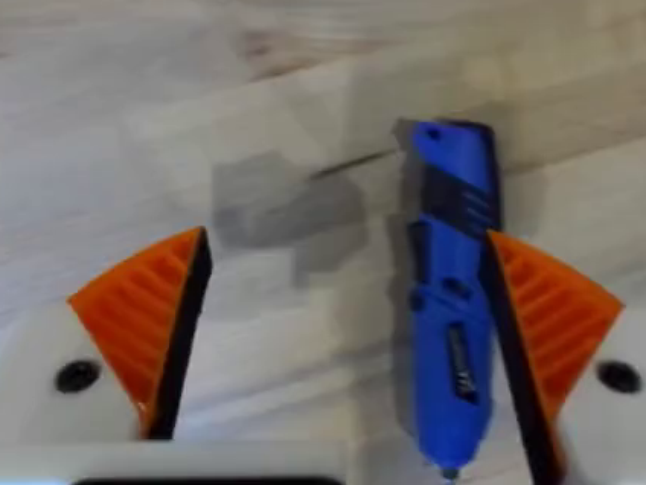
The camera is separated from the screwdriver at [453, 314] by 30.5 centimetres.
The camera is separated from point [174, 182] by 31.8 centimetres.
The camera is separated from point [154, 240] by 32.3 centimetres.
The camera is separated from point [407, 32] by 30.9 centimetres.
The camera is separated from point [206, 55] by 30.4 centimetres.
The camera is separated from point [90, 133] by 30.8 centimetres.
